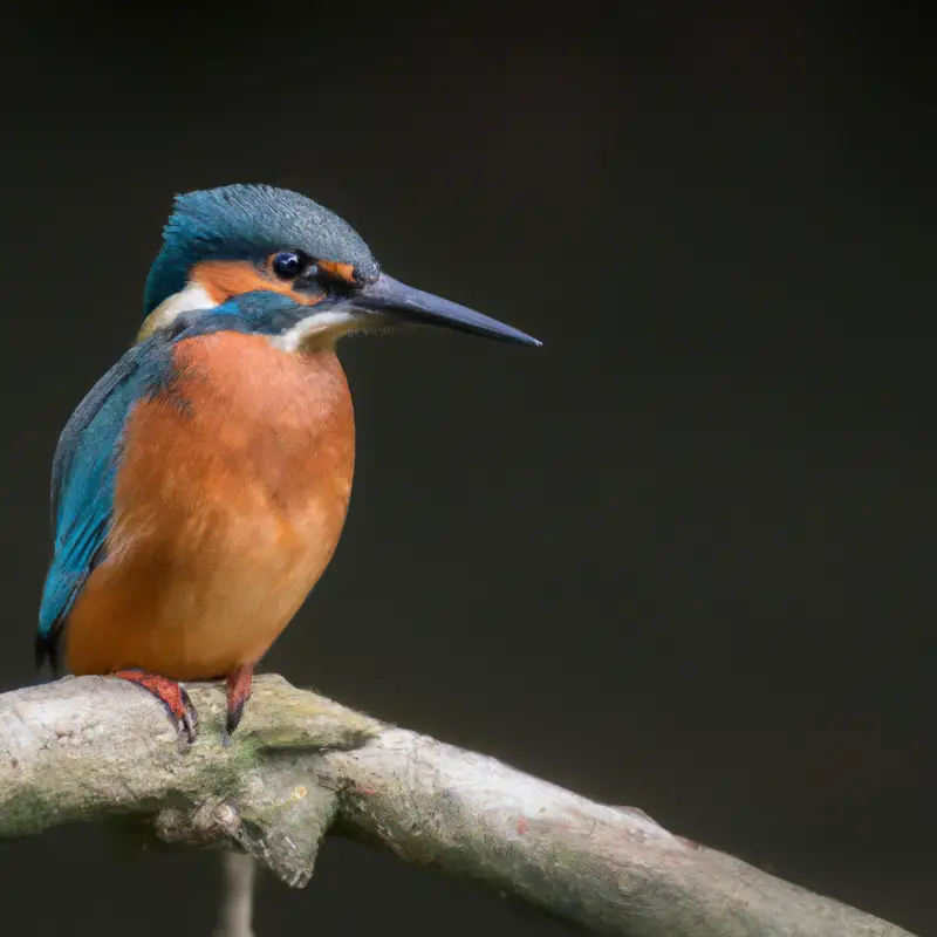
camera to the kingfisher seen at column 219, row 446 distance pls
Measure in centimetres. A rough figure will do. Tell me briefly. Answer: The camera is separated from the kingfisher seen at column 219, row 446 by 40 centimetres.
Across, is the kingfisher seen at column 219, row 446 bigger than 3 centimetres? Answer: Yes
